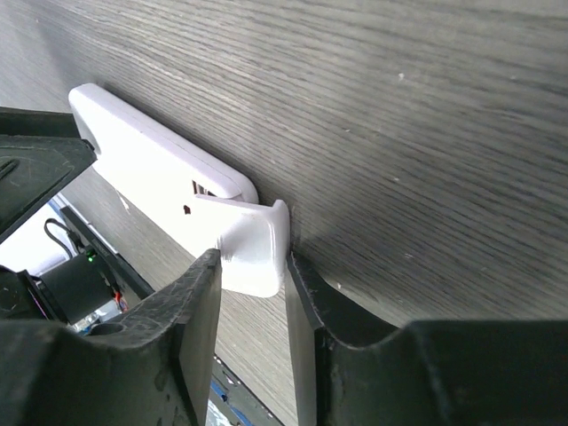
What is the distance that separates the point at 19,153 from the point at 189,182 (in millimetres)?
97

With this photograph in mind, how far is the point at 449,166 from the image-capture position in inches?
3.47

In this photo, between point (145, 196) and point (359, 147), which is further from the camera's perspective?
point (145, 196)

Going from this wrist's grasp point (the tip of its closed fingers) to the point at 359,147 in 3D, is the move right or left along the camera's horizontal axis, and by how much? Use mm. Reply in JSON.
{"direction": "right", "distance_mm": 32}

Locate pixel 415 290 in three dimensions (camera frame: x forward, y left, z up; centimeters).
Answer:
(11.5, -3.8, -2.3)

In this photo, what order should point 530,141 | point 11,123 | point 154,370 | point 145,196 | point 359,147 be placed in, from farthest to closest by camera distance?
1. point 11,123
2. point 145,196
3. point 359,147
4. point 530,141
5. point 154,370

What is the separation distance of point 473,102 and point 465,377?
0.062 meters

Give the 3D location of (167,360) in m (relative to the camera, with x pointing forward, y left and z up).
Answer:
(0.060, 0.019, -0.024)

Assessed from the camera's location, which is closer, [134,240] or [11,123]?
[11,123]

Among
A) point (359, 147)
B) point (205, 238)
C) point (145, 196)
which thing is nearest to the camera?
point (359, 147)

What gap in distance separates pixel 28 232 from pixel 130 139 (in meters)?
0.600

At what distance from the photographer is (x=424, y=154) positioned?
0.091 metres

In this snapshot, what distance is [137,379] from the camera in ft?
0.165

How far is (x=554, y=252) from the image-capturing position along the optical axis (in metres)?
0.082

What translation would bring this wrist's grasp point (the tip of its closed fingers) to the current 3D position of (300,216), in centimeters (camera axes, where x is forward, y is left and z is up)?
(-1.3, -1.8, 1.6)

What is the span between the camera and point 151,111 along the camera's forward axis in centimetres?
17.7

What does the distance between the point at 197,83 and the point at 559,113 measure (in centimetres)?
11.1

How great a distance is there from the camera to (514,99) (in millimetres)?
73

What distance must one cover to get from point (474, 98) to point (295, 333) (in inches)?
2.73

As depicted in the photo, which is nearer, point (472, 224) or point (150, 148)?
point (472, 224)

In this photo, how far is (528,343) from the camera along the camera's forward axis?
1.36 inches

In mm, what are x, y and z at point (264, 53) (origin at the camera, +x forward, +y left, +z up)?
(110, 6, 46)

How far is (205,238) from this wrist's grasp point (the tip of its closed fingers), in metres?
0.022

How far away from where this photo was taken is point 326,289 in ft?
0.329

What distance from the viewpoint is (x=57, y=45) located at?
0.727ft

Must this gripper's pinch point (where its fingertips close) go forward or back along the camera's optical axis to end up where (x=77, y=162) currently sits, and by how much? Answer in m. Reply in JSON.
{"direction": "forward", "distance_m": 0.043}

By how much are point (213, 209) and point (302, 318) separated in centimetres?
6.4
